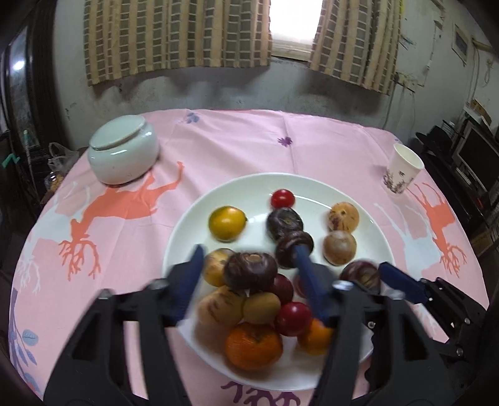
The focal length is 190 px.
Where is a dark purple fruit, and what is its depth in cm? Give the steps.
Pixel: (251, 270)
Edge pixels: (222, 272), (277, 272)
Apparent size = 277 - 222 = 55 px
True size: about 4.0 cm
Distance = focal length * true size / apparent size = 190 * 4.0 / 55 = 13.8 cm
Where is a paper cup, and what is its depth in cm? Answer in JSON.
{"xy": [402, 172], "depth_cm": 25.5}
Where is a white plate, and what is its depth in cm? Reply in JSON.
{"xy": [249, 194], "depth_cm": 25.3}
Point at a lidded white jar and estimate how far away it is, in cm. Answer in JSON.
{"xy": [123, 153], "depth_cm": 24.3}
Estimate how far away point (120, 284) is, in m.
0.17
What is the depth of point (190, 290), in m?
0.08
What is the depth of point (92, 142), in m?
0.23
